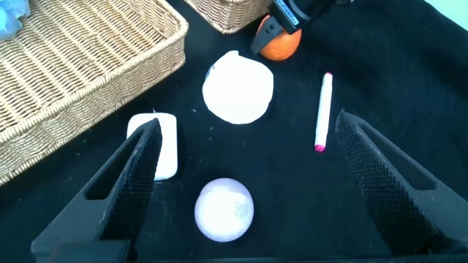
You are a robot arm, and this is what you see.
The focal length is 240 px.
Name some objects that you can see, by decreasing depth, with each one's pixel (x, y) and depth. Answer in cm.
1. white pink marker: [322, 123]; 36.6 cm
2. white round object: [238, 89]; 33.8 cm
3. wicker basket: [72, 63]; 33.1 cm
4. white round object: [224, 211]; 24.6 cm

